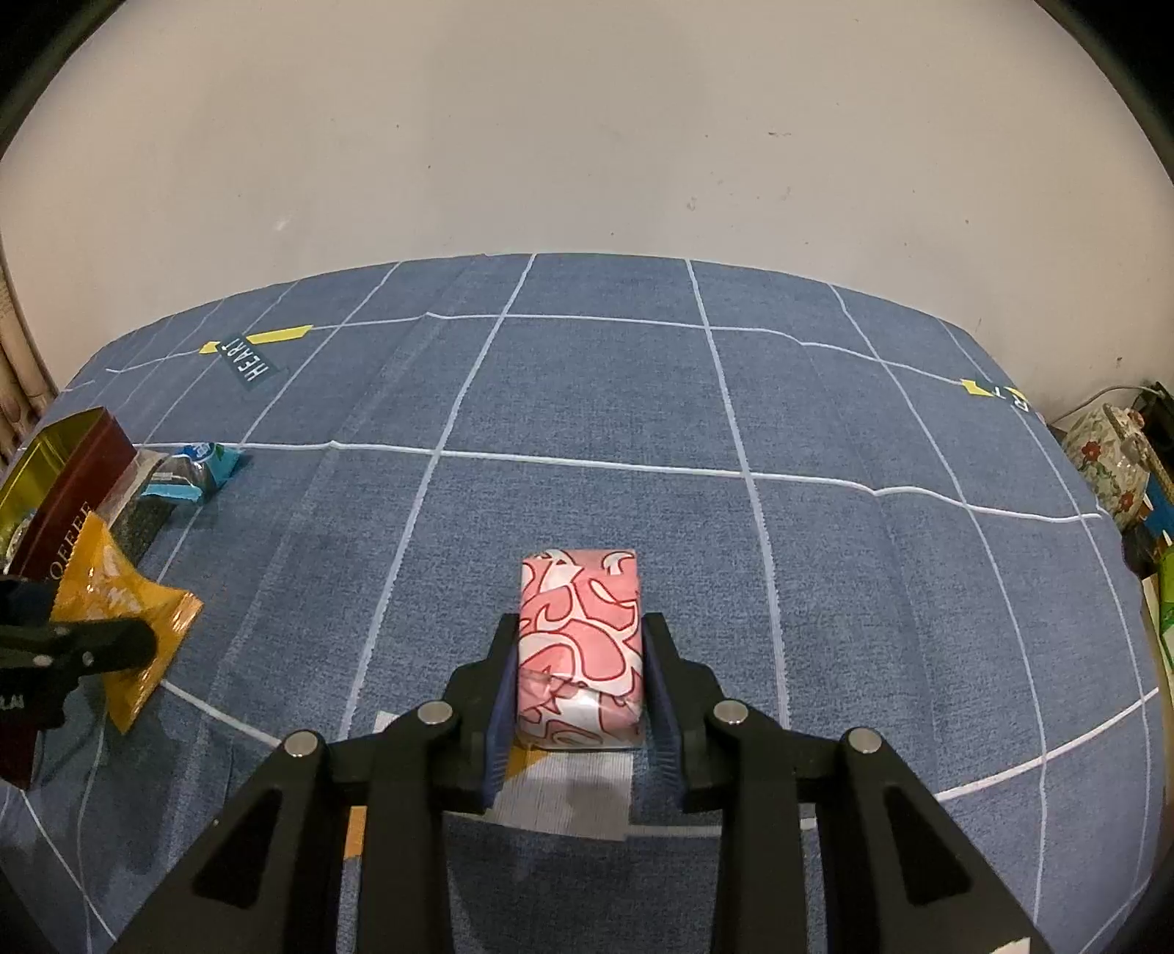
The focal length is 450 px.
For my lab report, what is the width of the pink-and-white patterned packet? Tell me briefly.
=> For the pink-and-white patterned packet, the width is 2.9 cm.
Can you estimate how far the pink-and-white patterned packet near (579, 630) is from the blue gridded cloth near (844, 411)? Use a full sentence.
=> Going straight from the blue gridded cloth to the pink-and-white patterned packet covers 18.2 cm.
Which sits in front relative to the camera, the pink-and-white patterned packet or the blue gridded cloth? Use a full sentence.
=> Of the blue gridded cloth and the pink-and-white patterned packet, the one nearer the lens is the pink-and-white patterned packet.
